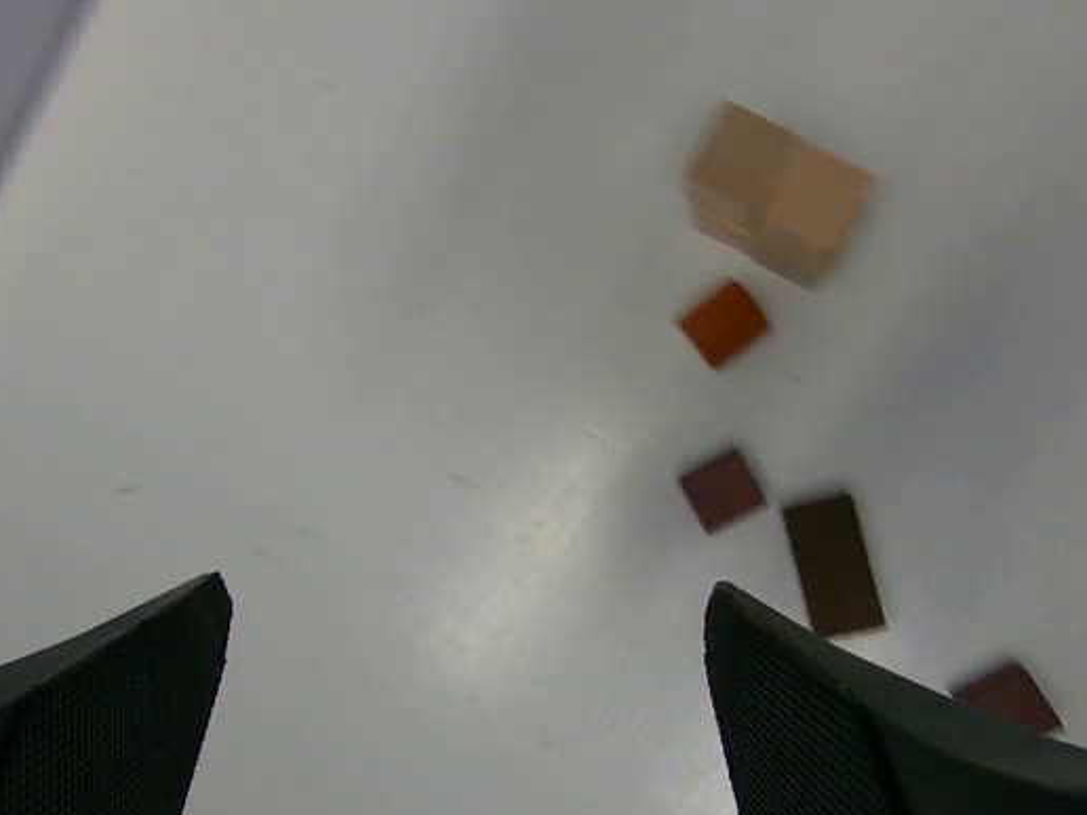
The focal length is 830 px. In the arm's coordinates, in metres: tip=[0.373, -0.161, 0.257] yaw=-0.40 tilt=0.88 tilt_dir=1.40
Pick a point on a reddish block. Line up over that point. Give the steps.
Reddish block: pixel (723, 489)
Where the gripper would land: (626, 515)
Offset right in the image ≈ 0.044 m
Offset up in the image ≈ 0.013 m
Image right, in the arm's axes = (cos(yaw), sin(yaw)) = (cos(-0.40), sin(-0.40)) = (0.921, -0.389)
Image up, in the arm's axes = (-sin(yaw), cos(yaw)) = (0.389, 0.921)
Move = offset right × image right + offset up × image up = 0.044 × (0.921, -0.389) + 0.013 × (0.389, 0.921) = (0.046, -0.005) m
Goal = tip + move = (0.373, -0.161) + (0.046, -0.005) = (0.419, -0.166) m
Distance to move = √(0.046² + (-0.005)²) = 0.046 m
Lined up already (within 0.02 m)? 0.046 ≥ 0.02, so no
